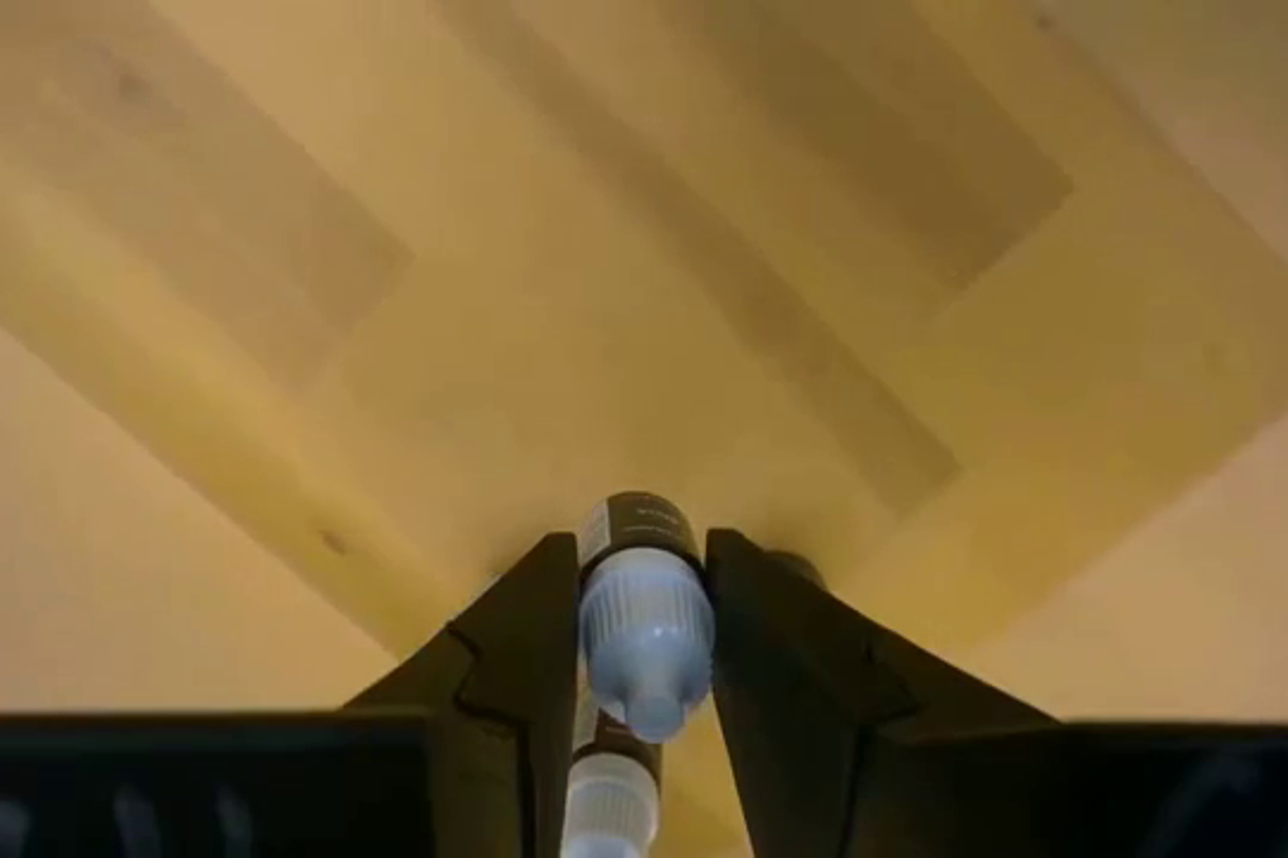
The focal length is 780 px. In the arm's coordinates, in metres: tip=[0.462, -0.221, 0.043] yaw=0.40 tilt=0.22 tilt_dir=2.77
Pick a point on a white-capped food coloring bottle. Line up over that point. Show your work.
White-capped food coloring bottle: at (642, 625)
Spot straight below the gripper: (650, 571)
Gap right in the image ≈ 0.001 m
Gap up in the image ≈ 0.002 m
Image right, in the arm's axes = (cos(yaw), sin(yaw)) = (cos(0.40), sin(0.40)) = (0.921, 0.389)
Image up, in the arm's axes = (-sin(yaw), cos(yaw)) = (-0.389, 0.921)
Move = gap right × image right + gap up × image up = 0.001 × (0.921, 0.389) + 0.002 × (-0.389, 0.921) = (0.000, 0.002) m
Goal = tip + move = (0.462, -0.221) + (0.000, 0.002) = (0.462, -0.219) m
Distance to move = √(0.000² + 0.002²) = 0.002 m
Lined up before the move (within 0.02 m)? 0.002 < 0.02, so yes
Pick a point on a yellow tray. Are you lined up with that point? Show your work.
Yellow tray: at (523, 311)
Spot straight below the gripper: (650, 571)
Gap right in the image ≈ -0.027 m
Gap up in the image ≈ 0.035 m
Image right, in the arm's axes = (cos(yaw), sin(yaw)) = (cos(0.40), sin(0.40)) = (0.921, 0.389)
Image up, in the arm's axes = (-sin(yaw), cos(yaw)) = (-0.389, 0.921)
Move = gap right × image right + gap up × image up = -0.027 × (0.921, 0.389) + 0.035 × (-0.389, 0.921) = (-0.038, 0.022) m
Goal = tip + move = (0.462, -0.221) + (-0.038, 0.022) = (0.424, -0.199) m
Distance to move = √((-0.038)² + 0.022²) = 0.044 m
Lined up (within 0.02 m)? 0.044 ≥ 0.02, so no
